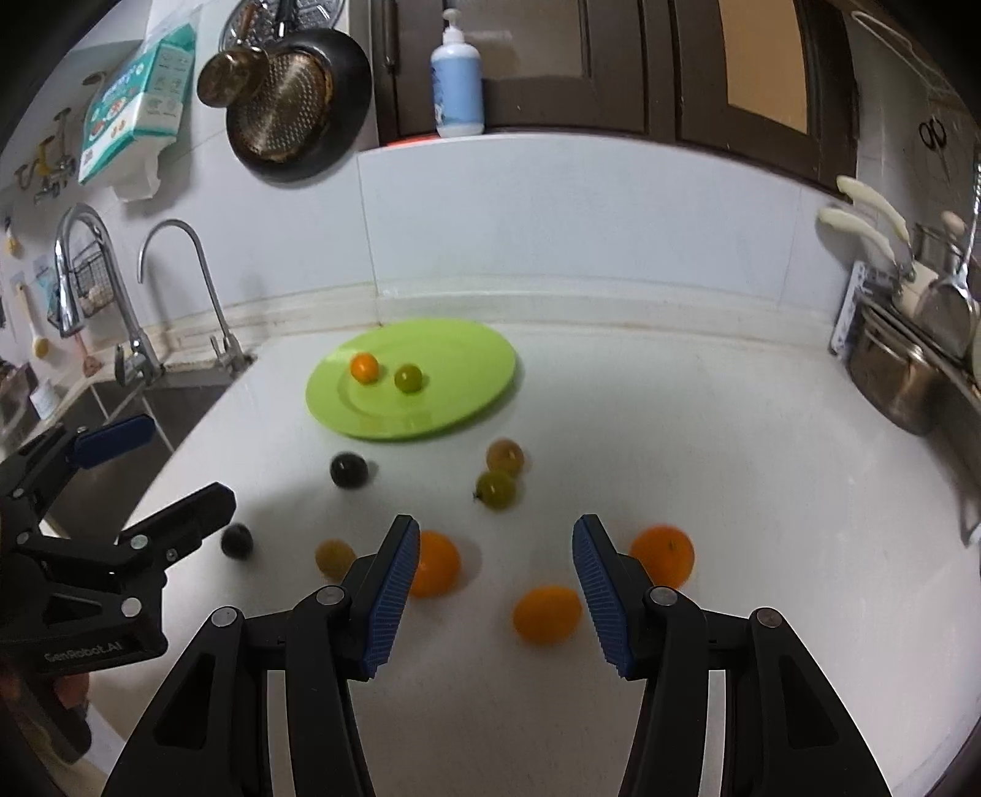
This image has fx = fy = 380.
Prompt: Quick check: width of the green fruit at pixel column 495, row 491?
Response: 0.028 meters

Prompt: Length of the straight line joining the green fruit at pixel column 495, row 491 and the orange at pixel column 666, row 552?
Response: 0.116 meters

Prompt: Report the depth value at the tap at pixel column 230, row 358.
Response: 0.443 meters

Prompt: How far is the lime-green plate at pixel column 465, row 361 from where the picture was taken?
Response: 0.401 meters

